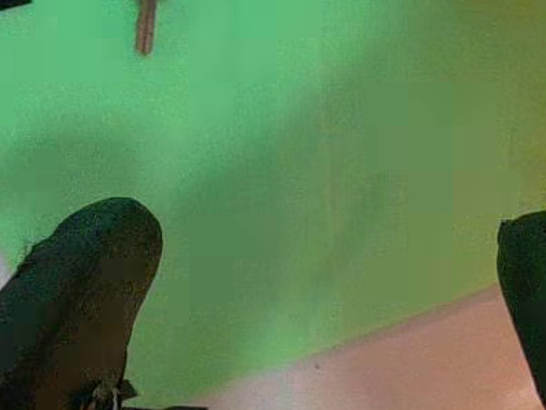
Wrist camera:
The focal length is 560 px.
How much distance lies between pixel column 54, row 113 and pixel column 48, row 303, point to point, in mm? around 174 mm
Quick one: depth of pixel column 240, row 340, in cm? around 32.9 cm
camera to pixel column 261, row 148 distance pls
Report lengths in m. around 0.266 m
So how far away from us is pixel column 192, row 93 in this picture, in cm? around 23.9 cm
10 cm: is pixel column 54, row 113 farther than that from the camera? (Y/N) Y
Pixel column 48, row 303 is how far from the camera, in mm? around 67 mm
